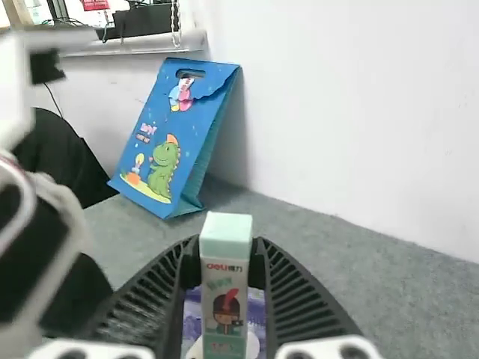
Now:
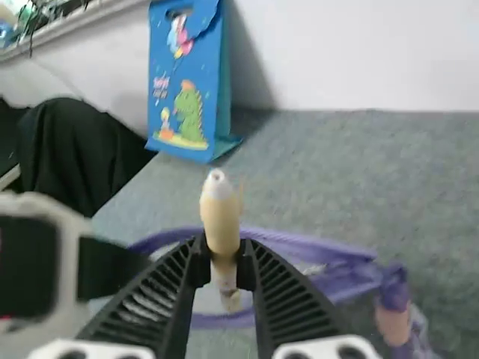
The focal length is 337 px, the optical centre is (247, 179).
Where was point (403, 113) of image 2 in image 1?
[363, 229]
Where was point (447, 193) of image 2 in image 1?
[391, 319]
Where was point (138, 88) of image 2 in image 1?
[121, 128]
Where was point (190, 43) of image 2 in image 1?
[190, 102]
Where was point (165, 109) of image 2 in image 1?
[141, 155]
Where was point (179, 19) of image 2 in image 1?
[187, 79]
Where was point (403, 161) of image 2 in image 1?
[355, 274]
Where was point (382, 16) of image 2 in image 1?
[365, 138]
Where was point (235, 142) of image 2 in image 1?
[198, 207]
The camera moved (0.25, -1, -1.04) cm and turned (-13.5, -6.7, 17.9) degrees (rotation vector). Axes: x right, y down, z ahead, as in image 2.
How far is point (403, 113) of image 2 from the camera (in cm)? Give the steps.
In image 1: (363, 229)
Lens distortion: small
With the camera's turn undone = (363, 229) rotated by (13.5, 6.7, -17.9) degrees = (407, 104)
Disparity in y = 104 − 113 = -9 px, too small to triangulate
Depth by eye ≈ 44.5 cm
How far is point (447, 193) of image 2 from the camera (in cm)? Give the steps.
In image 1: (391, 319)
Lens distortion: small
With the camera's turn undone = (391, 319) rotated by (13.5, 6.7, -17.9) degrees = (456, 183)
Disparity in y = 183 − 193 = -10 px
Pixels from centre = 183 − 179 = 4 px
Depth = (focal length × move down − pixels from centre × move ahead) ÷ disparity = (337 × (-1) − 4 × (-1.04)) ÷ (-10) = (-337 − (-4.16)) ÷ (-10) = -332.84 ÷ (-10) = 33.3 cm
